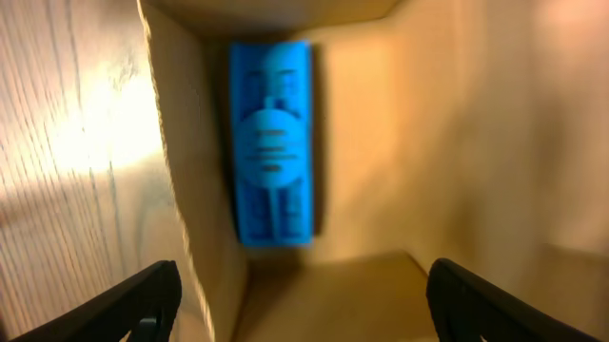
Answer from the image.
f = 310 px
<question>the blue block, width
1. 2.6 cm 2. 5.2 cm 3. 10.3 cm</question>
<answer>2.</answer>
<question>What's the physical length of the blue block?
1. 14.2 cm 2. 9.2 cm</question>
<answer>1.</answer>
